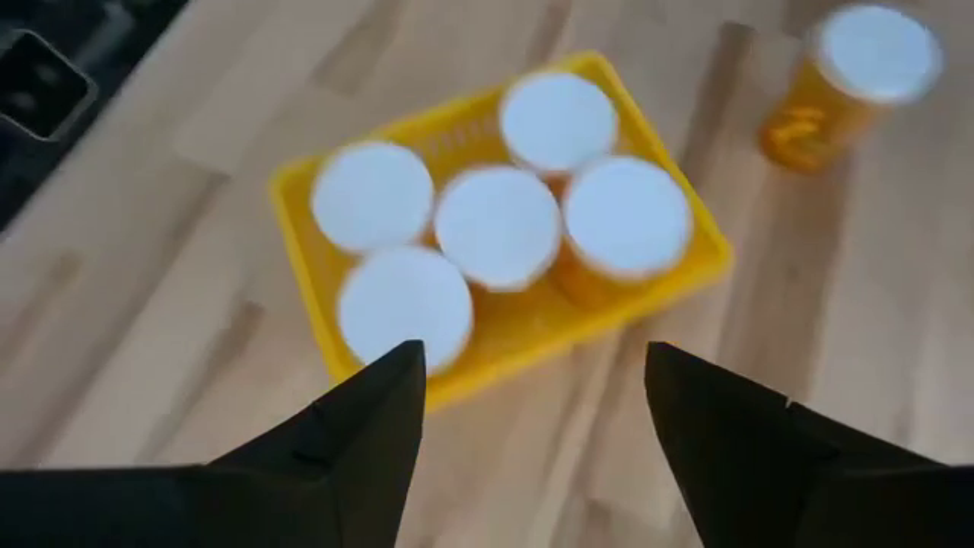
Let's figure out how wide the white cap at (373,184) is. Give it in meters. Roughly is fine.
0.05m

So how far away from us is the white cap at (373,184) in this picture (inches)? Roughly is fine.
7in

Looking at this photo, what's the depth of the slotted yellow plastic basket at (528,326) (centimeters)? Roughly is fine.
18cm

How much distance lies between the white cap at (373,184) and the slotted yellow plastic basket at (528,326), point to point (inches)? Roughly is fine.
3in

